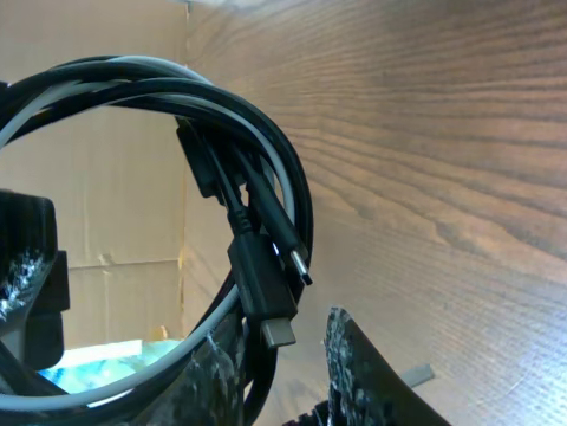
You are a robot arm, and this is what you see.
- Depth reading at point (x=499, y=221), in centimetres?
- 20.0 centimetres.
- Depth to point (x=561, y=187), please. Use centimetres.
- 17.3 centimetres.
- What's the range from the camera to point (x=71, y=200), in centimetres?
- 83.0 centimetres.
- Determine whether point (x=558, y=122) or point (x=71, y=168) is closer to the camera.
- Point (x=558, y=122).
